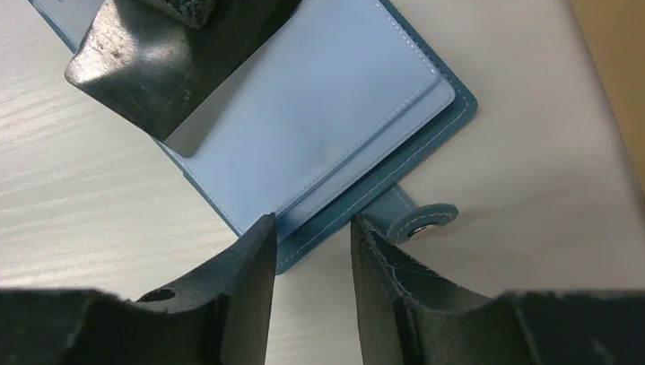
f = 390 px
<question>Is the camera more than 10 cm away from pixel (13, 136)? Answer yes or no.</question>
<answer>yes</answer>
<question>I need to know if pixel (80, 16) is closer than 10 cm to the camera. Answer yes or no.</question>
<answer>no</answer>
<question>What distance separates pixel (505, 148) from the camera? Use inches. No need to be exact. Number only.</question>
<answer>6</answer>
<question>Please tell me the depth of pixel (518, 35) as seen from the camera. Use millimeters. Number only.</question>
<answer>136</answer>
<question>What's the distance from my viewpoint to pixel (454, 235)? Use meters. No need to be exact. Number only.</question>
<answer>0.15</answer>
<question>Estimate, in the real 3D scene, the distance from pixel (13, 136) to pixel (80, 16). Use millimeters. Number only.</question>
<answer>66</answer>
